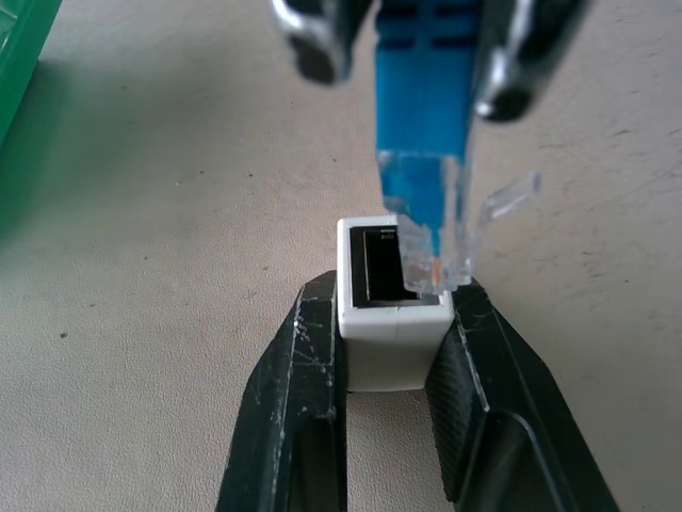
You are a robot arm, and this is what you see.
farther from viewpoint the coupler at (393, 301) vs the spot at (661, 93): spot at (661, 93)
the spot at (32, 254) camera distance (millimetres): 112
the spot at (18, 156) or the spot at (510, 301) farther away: spot at (18, 156)
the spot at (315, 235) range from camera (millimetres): 110
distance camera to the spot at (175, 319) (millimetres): 99
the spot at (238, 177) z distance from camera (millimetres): 122
